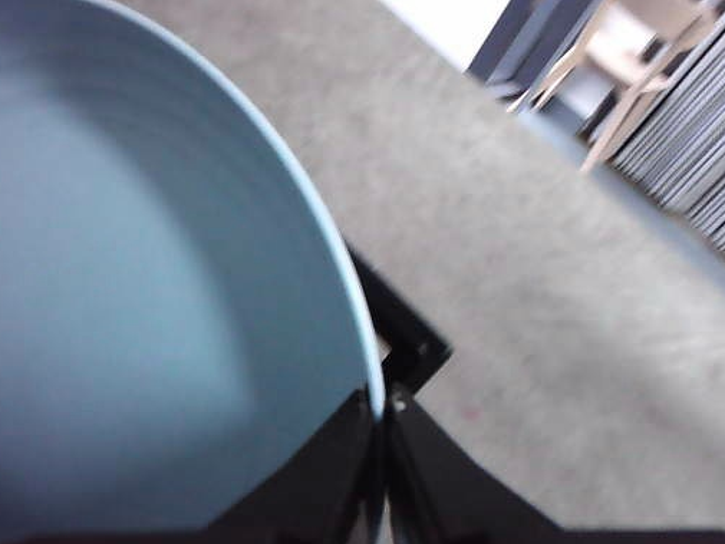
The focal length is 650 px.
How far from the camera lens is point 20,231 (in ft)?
0.553

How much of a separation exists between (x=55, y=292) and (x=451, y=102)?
63.6 cm

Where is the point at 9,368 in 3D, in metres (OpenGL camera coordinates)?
(-0.091, -0.025, -0.172)

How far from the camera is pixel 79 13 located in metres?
0.147

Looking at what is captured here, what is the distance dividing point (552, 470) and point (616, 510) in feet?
0.161

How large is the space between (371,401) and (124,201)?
0.277ft

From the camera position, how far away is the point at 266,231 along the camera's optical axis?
0.493 ft

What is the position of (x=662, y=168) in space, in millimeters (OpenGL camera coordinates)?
(1420, 490, -3064)

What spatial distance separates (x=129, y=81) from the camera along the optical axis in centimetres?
15.3

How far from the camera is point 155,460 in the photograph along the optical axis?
166mm

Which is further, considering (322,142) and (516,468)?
(322,142)

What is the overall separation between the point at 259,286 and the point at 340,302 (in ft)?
0.083

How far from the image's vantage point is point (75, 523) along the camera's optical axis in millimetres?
171

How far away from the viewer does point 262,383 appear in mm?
158

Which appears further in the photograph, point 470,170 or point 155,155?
point 470,170

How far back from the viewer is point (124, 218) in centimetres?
16.4

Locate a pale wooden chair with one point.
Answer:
[635, 38]

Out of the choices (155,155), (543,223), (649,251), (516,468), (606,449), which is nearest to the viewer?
(155,155)
